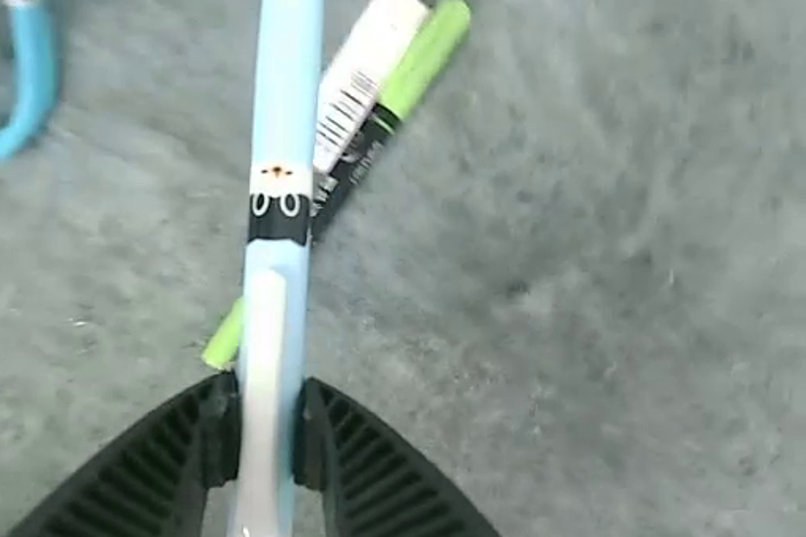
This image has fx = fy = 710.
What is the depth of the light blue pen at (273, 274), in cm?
13.5
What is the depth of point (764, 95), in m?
0.242
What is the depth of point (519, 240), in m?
0.243
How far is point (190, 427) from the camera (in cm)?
11.7
